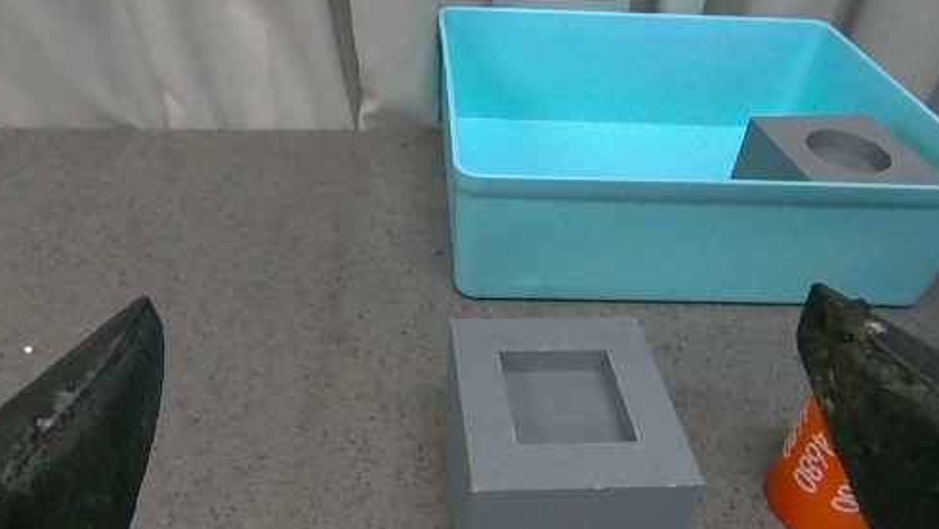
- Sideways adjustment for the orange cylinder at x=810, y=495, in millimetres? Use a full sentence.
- The horizontal offset in the image from the tool tip to the orange cylinder at x=810, y=495 is 176 millimetres right.
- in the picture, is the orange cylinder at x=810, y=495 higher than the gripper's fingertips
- No.
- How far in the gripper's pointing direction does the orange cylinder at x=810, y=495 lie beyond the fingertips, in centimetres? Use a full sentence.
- Measured along the approach axis, the fingertips are short of the orange cylinder at x=810, y=495 by 14.5 centimetres.
